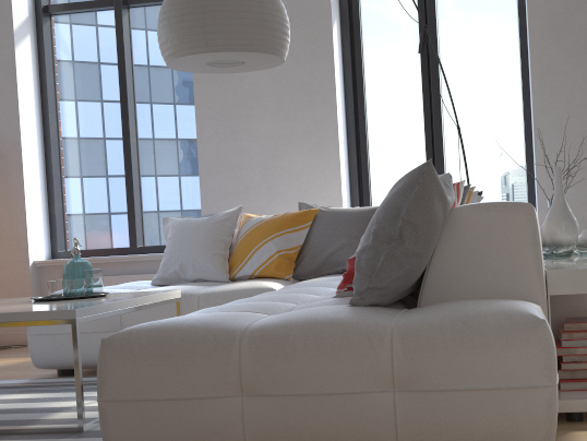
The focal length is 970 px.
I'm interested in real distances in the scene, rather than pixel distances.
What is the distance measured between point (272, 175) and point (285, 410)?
166 inches

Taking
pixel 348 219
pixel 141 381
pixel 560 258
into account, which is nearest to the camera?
pixel 141 381

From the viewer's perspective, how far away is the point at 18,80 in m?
7.13

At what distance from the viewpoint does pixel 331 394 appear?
2.53 metres

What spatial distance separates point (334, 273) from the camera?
5.38 meters

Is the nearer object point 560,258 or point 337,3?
point 560,258

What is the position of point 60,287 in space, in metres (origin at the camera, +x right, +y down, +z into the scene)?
(-0.98, 0.29, 4.15)

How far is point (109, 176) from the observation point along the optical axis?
745 centimetres

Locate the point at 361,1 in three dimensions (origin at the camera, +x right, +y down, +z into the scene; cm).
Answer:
(50, -157, 703)

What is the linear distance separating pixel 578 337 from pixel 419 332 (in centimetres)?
98

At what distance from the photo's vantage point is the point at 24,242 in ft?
23.3

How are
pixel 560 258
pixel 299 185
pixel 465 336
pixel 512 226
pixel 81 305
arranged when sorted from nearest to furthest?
pixel 465 336, pixel 512 226, pixel 81 305, pixel 560 258, pixel 299 185

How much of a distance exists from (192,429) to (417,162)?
4580 mm

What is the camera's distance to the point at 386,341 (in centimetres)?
252

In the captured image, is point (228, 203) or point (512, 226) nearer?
point (512, 226)

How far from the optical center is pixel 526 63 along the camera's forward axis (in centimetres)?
665

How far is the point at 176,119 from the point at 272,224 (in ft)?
7.00

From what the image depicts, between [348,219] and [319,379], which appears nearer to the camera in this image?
[319,379]

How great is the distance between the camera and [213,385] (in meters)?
2.60

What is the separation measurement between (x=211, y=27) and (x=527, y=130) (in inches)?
124

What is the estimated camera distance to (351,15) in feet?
23.1

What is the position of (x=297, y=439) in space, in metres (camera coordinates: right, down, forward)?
(0.01, 0.58, 2.56)

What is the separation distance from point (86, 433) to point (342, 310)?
3.93 feet
